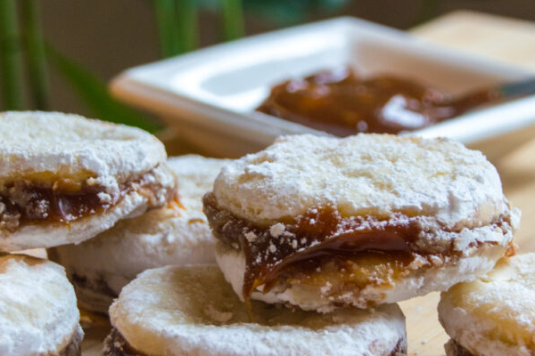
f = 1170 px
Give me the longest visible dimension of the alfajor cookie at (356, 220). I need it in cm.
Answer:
5.8 cm
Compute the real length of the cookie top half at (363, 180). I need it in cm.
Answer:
5.5 cm
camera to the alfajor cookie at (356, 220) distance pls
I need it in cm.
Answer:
21.6 cm
